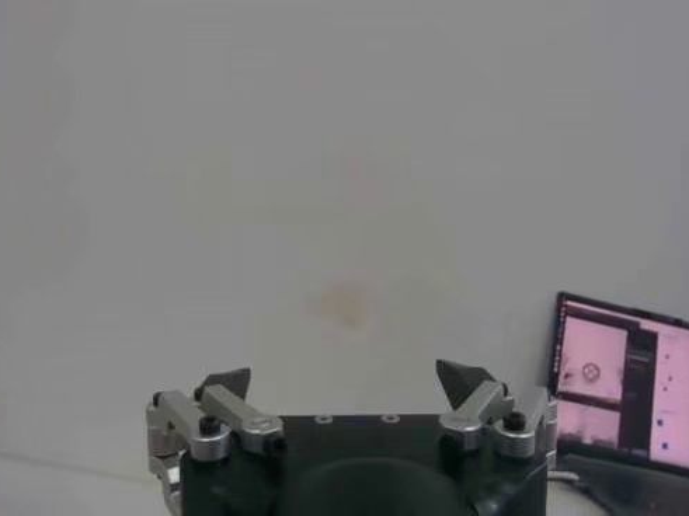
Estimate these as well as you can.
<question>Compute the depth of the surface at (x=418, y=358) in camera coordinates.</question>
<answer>69.4 centimeters</answer>
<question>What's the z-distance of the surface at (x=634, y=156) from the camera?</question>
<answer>74.0 centimeters</answer>
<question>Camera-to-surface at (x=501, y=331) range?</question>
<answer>71.5 centimeters</answer>
